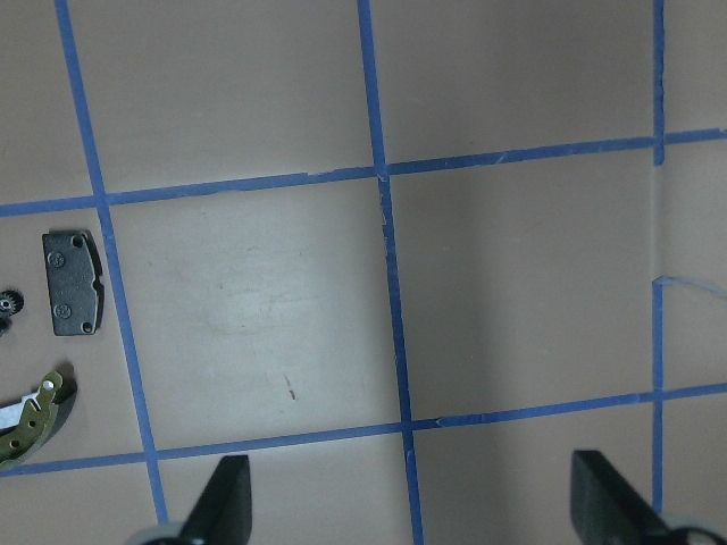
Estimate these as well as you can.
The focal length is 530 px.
1. how far away is the point at (200, 355) from the point at (385, 119)
(in cm) Answer in a sentence.
It comes to 26.6 cm.
2. how far away is the point at (116, 334) from the point at (248, 311)
(in cm) Answer in a sentence.
It comes to 12.0 cm.
3. how far away is the point at (379, 288) from the point at (98, 292)
(in cm) Answer in a sentence.
It comes to 24.6 cm.
4. Work out how far the point at (200, 355) is from the camera's viewpoint. (in cm) Tell me briefly.
47.8 cm.
5. I'd like the distance from the camera to the point at (385, 119). (in cm) Tell me briefly.
About 44.5 cm from the camera.
6. What's the distance to the point at (116, 334) from the camera position? (in cm) Answer in a sentence.
The point at (116, 334) sits about 47.2 cm away.
7. What is the depth value of the point at (379, 288)? (in cm) Answer in a sentence.
It's about 47.2 cm away.
